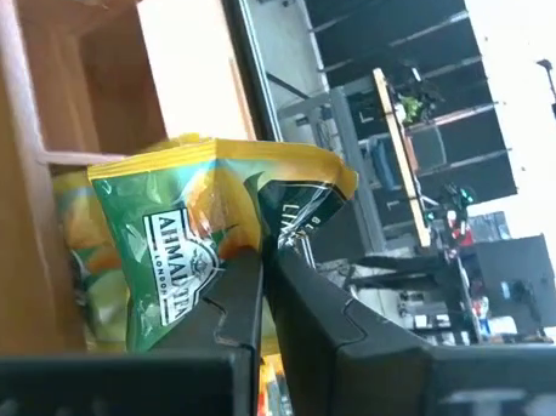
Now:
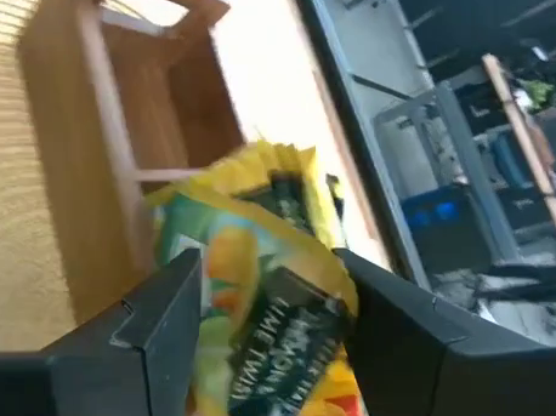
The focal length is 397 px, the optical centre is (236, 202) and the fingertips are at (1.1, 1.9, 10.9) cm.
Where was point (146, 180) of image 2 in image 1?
[56, 162]
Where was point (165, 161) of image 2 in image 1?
[76, 144]
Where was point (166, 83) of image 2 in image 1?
[80, 54]
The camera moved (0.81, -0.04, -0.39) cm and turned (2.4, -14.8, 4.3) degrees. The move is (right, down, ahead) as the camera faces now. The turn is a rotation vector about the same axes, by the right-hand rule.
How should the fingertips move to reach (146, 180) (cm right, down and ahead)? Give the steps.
Same point in image 1: (56, 162)
Lens distortion: small
With the camera's turn undone = (56, 162) rotated by (-2.4, 14.8, -4.3) degrees = (168, 190)
Disparity in x = 168 - 146 = 22 px
Pixels from centre = 168 - 236 = -68 px
Depth = (focal length × move right - pixels from centre × move ahead) / disparity = (397 × 0.81 - (-68) × (-0.39)) / 22 = (321.57 - 26.52) / 22 = 295.05 / 22 = 13.4 cm
Right of the camera = (x - centre x) × depth / focal length = (146 - 236) × 13.4 / 397 = -3.0 cm
Down from the camera = (y - centre y) × depth / focal length = (180 - 202) × 13.4 / 397 = -0.7 cm
Offset = (right, down, depth) - fingertips = (-3.0, -0.7, 13.4) - (1.1, 1.9, 10.9) = (-4.1, -2.6, 2.5) cm
If I closed now, would that point be between the fingertips? no
